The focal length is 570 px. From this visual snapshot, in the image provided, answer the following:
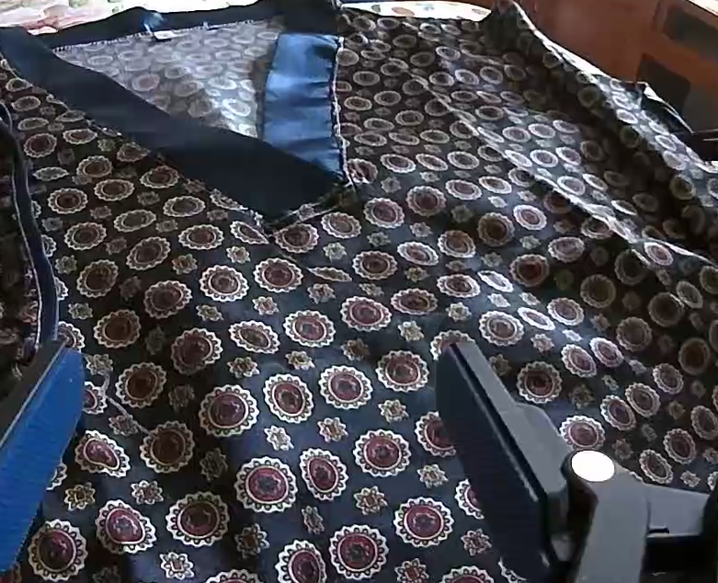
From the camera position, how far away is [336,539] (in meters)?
0.136

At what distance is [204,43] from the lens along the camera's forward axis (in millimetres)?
327

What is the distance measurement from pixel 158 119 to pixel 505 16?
288 millimetres

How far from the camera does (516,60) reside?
372 mm

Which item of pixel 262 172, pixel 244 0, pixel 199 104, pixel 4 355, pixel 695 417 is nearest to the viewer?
pixel 4 355

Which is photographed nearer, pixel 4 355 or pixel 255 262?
pixel 4 355

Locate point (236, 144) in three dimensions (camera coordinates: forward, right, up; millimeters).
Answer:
(246, -55, 66)

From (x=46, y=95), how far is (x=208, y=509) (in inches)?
9.06

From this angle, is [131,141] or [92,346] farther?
[131,141]

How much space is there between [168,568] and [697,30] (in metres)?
1.429

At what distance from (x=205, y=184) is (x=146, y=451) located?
12.0 cm

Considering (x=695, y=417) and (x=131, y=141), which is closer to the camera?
(x=695, y=417)

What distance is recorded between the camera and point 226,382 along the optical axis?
160 mm

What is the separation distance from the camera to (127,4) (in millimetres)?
1045

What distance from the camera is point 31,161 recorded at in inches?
8.45

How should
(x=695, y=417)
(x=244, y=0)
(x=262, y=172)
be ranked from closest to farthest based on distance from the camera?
(x=695, y=417), (x=262, y=172), (x=244, y=0)

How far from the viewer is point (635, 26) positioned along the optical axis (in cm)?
119.5

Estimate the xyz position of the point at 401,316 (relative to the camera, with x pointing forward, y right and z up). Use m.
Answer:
(0.194, 0.014, -0.009)

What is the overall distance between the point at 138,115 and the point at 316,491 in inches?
7.91

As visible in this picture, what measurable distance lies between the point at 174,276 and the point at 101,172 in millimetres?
73

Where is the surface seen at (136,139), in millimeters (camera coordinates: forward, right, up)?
(239, -101, 69)

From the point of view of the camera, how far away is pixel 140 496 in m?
0.132

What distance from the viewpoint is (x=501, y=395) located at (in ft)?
0.319
